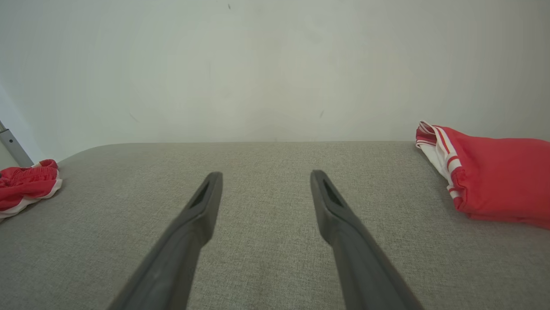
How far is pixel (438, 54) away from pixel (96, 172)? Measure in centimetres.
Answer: 63.2 centimetres
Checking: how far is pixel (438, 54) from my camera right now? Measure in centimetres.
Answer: 39.9 centimetres
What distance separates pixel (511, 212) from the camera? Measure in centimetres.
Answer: 16.4 centimetres
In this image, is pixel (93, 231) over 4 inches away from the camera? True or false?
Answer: true
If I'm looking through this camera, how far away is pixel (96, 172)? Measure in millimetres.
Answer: 368 millimetres
